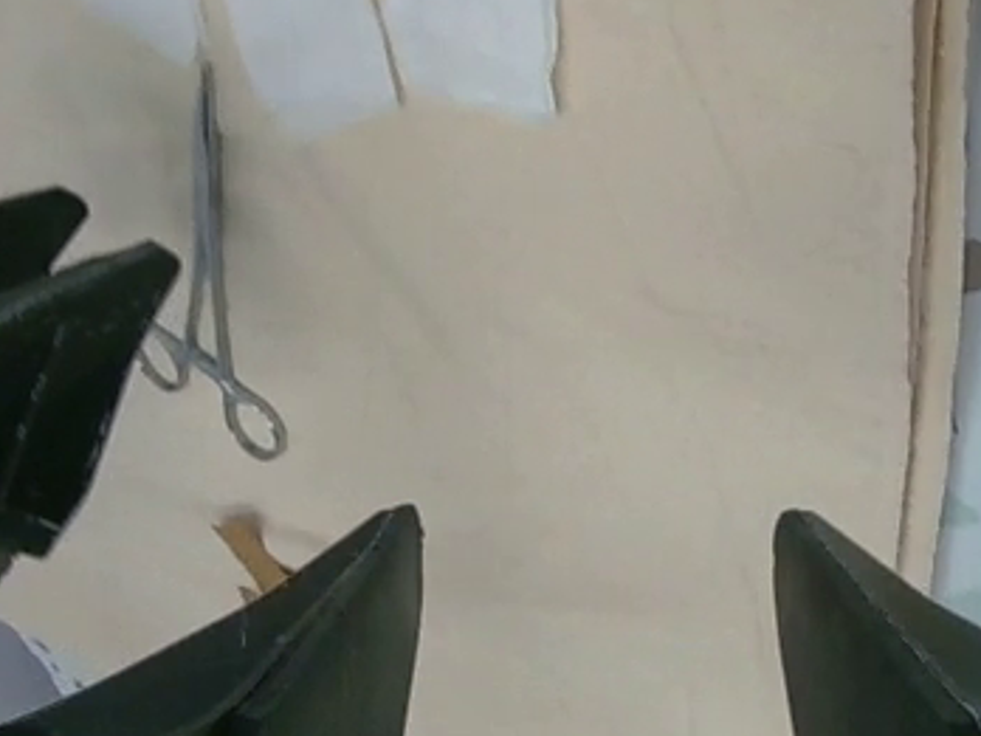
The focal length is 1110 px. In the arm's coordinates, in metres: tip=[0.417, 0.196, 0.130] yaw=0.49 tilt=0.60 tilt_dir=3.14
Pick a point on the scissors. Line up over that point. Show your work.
Scissors: pixel (179, 353)
Spot straight below the gripper: (887, 217)
Gap right in the picture ~ -0.255 m
Gap up in the picture ~ -0.119 m
Picture right, in the arm's axes = (cos(yaw), sin(yaw)) = (cos(0.49), sin(0.49)) = (0.882, 0.471)
Picture up, in the arm's axes = (-sin(yaw), cos(yaw)) = (-0.471, 0.882)
Move = gap right * picture right + gap up * picture up = -0.255 * (0.882, 0.471) + (-0.119) * (-0.471, 0.882) = (-0.169, -0.225) m
New position = tip + move = (0.417, 0.196) + (-0.169, -0.225) = (0.248, -0.029) m
Distance to move = sqrt((-0.169)**2 + (-0.225)**2) = 0.281 m
Already lined up (within 0.02 m)? 0.281 >= 0.02, so no
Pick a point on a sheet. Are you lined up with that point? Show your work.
Sheet: pixel (613, 334)
Spot straight below the gripper: (887, 217)
Gap right in the picture ~ -0.067 m
Gap up in the picture ~ -0.051 m
Picture right, in the arm's axes = (cos(yaw), sin(yaw)) = (cos(0.49), sin(0.49)) = (0.882, 0.471)
Picture up, in the arm's axes = (-sin(yaw), cos(yaw)) = (-0.471, 0.882)
Move = gap right * picture right + gap up * picture up = -0.067 * (0.882, 0.471) + (-0.051) * (-0.471, 0.882) = (-0.035, -0.077) m
New position = tip + move = (0.417, 0.196) + (-0.035, -0.077) = (0.382, 0.119) m
Distance to move = sqrt((-0.035)**2 + (-0.077)**2) = 0.085 m
Lined up (within 0.02 m)? 0.085 >= 0.02, so no
